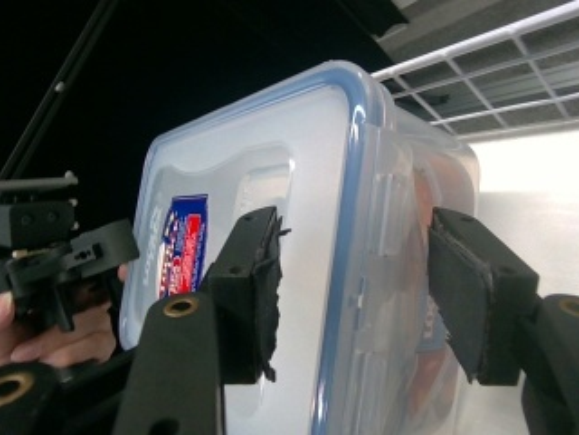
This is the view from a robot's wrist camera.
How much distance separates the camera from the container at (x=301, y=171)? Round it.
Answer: 12 centimeters.
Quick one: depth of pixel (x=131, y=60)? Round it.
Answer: 118 centimeters.
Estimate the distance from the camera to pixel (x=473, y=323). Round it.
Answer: 7 centimeters.
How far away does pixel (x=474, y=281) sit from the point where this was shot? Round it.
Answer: 7 centimeters.
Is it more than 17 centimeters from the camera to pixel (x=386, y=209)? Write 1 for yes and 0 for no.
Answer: 0
